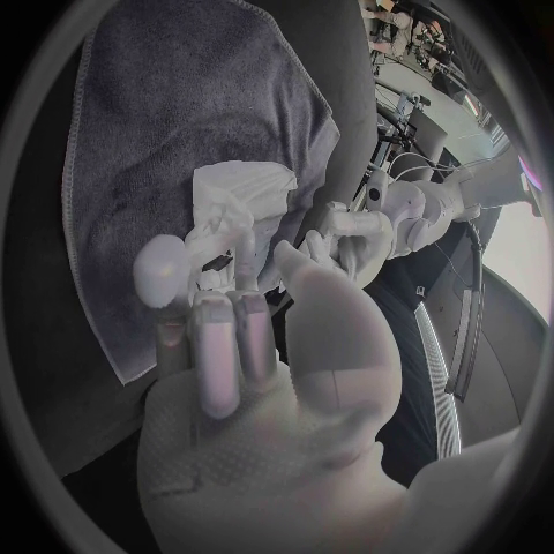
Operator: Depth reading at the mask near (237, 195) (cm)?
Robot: about 13.2 cm
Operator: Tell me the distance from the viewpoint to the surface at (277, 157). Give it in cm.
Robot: about 15.1 cm
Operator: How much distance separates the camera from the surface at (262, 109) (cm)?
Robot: about 10.1 cm
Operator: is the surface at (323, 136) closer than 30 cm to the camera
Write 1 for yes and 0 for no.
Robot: 1
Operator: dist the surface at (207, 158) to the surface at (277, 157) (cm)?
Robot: about 8.3 cm
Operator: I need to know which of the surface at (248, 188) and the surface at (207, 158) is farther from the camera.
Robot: the surface at (248, 188)
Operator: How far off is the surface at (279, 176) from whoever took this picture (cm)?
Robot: about 16.6 cm
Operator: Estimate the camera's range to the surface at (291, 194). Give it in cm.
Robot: about 20.6 cm
